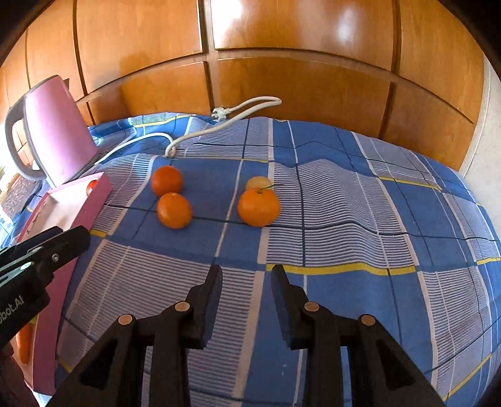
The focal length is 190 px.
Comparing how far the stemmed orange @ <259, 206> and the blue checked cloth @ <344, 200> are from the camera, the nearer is the stemmed orange.
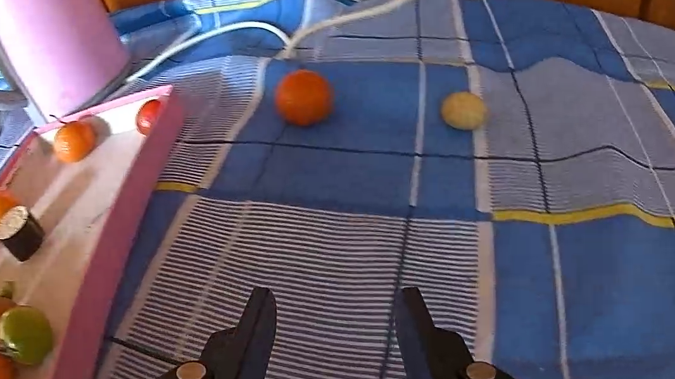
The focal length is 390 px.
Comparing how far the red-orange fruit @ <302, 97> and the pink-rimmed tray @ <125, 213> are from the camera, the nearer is the pink-rimmed tray.
